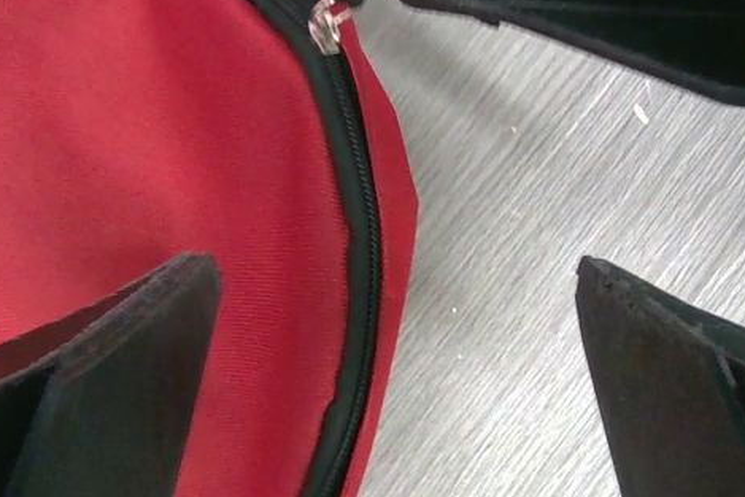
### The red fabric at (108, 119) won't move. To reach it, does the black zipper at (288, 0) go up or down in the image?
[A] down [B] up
[A]

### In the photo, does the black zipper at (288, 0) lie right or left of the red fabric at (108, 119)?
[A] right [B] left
[A]

